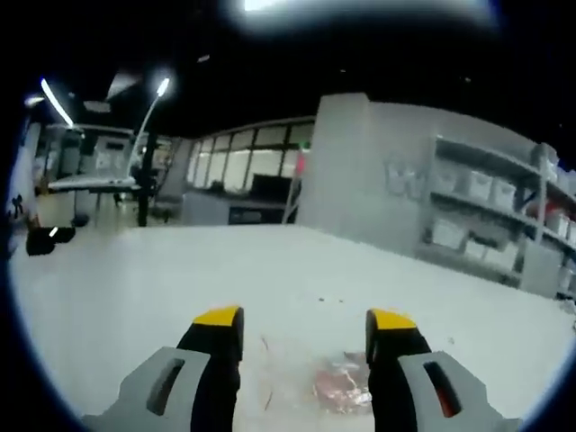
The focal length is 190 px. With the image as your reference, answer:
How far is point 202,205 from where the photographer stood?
6.886 ft

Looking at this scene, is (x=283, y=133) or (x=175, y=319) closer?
(x=175, y=319)

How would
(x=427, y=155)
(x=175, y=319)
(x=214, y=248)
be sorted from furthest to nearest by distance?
1. (x=427, y=155)
2. (x=214, y=248)
3. (x=175, y=319)

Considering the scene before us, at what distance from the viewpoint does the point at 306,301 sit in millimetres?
290

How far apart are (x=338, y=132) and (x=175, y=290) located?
259.0 centimetres

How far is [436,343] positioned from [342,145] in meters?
2.474

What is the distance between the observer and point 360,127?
2.175m

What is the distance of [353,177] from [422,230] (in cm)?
105.0

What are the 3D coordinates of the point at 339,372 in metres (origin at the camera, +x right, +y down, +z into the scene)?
(0.040, 0.145, 0.140)

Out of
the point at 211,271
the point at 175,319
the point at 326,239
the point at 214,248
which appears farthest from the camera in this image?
the point at 326,239

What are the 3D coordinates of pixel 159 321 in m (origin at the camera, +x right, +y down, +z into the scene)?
(-0.159, 0.114, 0.154)

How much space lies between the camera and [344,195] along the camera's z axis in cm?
231.1

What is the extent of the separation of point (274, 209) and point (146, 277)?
7.706ft

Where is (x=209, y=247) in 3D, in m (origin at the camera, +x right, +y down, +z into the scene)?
(-0.222, 0.061, 0.439)

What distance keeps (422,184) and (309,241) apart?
179.9cm

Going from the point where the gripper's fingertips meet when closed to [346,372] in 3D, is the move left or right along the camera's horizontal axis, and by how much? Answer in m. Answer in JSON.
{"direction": "right", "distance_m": 0.035}

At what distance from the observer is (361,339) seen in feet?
0.671

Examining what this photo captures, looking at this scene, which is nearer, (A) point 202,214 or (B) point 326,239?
(B) point 326,239

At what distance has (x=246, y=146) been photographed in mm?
4142

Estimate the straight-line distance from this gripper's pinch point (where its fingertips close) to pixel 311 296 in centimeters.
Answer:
19.5

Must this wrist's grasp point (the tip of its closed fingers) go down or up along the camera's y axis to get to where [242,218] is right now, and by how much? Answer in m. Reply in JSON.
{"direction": "up", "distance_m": 0.109}

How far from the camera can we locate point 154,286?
8.38 inches

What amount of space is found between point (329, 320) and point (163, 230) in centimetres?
51.5

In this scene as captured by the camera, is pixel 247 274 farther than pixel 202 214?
No

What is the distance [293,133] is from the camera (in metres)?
3.442

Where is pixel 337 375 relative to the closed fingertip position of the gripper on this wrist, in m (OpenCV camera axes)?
(0.026, 0.092, 0.009)

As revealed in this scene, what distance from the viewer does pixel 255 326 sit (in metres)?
0.205
